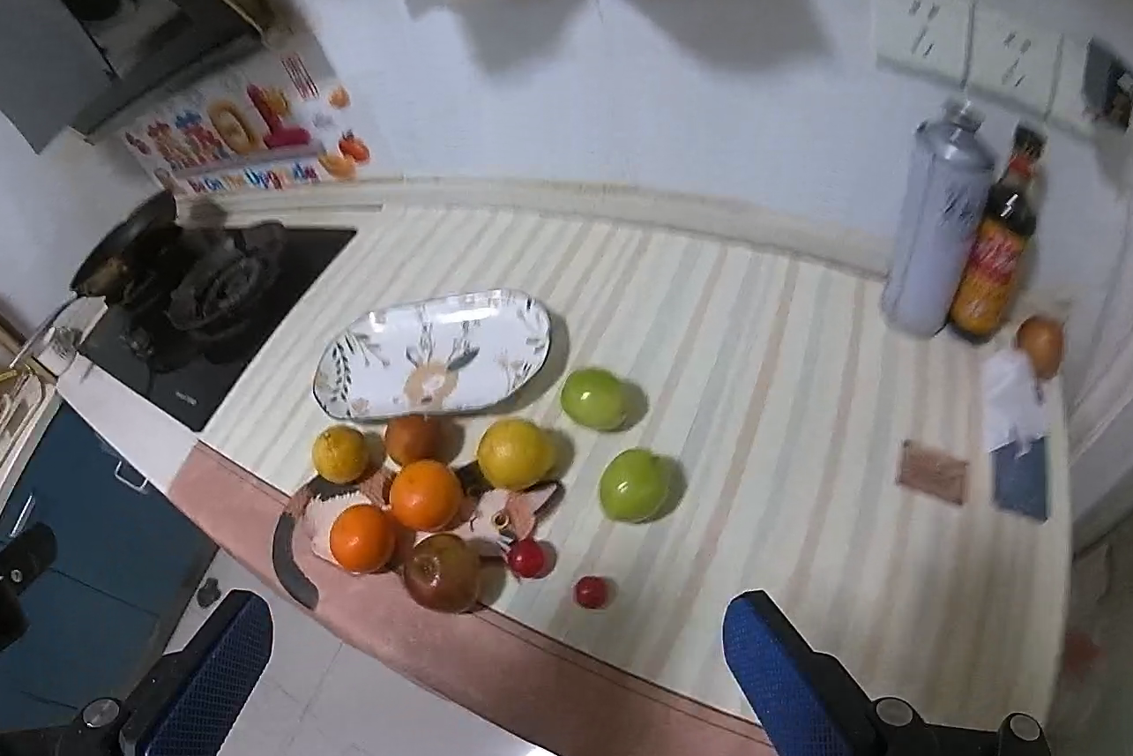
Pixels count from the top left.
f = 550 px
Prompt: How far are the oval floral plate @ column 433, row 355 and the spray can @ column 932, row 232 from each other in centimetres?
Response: 53.2 centimetres.

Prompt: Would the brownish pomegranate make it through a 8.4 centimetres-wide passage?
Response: Yes.

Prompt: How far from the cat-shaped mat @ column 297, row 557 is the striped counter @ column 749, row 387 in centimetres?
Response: 47.6 centimetres.

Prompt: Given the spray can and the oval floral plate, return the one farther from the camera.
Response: The oval floral plate.

